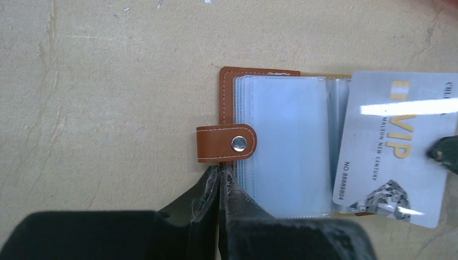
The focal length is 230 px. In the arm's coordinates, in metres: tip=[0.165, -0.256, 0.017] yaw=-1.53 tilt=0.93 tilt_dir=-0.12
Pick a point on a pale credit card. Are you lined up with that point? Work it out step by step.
Pale credit card: at (403, 106)
Where the gripper would land if it went straight down: (218, 170)
Gap right in the picture ≈ 0.098 m
Gap up in the picture ≈ 0.039 m
Picture right, in the arm's axes = (cos(yaw), sin(yaw)) = (cos(-1.53), sin(-1.53)) = (0.041, -0.999)
Picture up, in the arm's axes = (-sin(yaw), cos(yaw)) = (0.999, 0.041)
Move = gap right · picture right + gap up · picture up = 0.098 · (0.041, -0.999) + 0.039 · (0.999, 0.041) = (0.043, -0.096) m
Goal = tip + move = (0.165, -0.256) + (0.043, -0.096) = (0.208, -0.352) m
Distance to move = √(0.043² + (-0.096)²) = 0.105 m
Lined up (within 0.02 m)? 0.105 ≥ 0.02, so no
